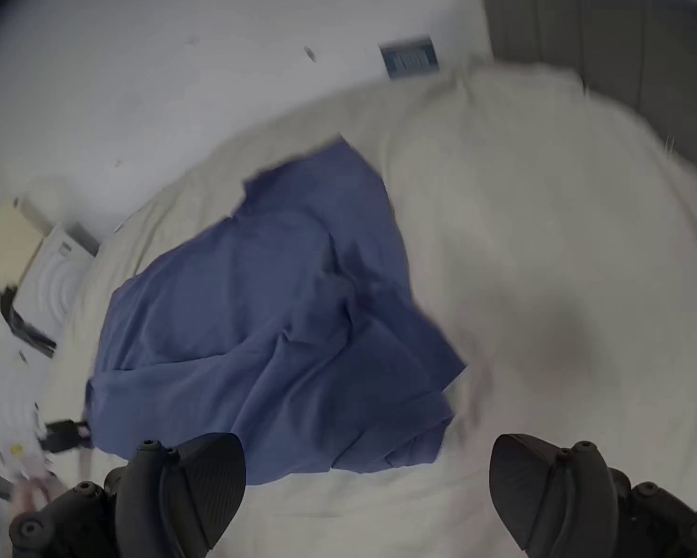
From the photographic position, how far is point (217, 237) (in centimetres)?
36.4

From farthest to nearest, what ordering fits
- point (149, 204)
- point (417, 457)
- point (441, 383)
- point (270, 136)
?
point (149, 204), point (270, 136), point (441, 383), point (417, 457)

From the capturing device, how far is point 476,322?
0.169m

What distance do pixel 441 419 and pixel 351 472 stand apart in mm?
72

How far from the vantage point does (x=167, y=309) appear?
0.329 meters

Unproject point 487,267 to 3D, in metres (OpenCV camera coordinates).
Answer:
(0.105, -0.011, 0.187)

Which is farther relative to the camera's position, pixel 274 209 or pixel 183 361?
pixel 274 209

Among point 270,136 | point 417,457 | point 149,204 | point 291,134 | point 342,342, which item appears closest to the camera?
point 417,457

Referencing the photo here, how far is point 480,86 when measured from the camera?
362 mm

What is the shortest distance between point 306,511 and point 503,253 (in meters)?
0.247

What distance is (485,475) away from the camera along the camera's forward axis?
0.380ft

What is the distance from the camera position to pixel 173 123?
81.6cm

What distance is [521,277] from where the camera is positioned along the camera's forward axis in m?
0.171

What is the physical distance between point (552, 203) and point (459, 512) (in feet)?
0.833

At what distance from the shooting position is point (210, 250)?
35.5 centimetres

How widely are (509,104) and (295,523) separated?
544 millimetres

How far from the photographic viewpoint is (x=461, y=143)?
275 mm

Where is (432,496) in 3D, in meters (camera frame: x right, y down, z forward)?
(0.050, 0.132, 0.121)

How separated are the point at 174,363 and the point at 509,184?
15.82 inches

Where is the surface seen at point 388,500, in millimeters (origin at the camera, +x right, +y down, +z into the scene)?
(24, 139, 129)

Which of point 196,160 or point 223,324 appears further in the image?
point 196,160

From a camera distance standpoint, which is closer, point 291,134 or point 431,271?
point 431,271

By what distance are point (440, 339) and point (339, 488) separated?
0.126 meters
